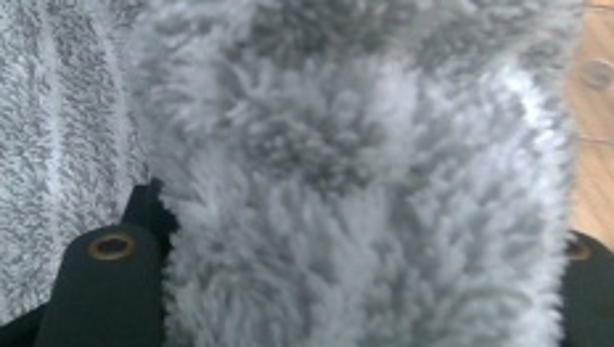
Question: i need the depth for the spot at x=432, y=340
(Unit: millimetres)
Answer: I'd estimate 65 mm.

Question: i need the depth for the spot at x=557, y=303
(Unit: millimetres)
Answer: I'd estimate 69 mm.

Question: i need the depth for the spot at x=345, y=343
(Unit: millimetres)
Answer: I'd estimate 67 mm.

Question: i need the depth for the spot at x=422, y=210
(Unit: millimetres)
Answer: I'd estimate 66 mm.

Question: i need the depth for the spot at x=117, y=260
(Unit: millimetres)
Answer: I'd estimate 74 mm.

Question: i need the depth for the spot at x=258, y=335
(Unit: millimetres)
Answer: I'd estimate 69 mm.

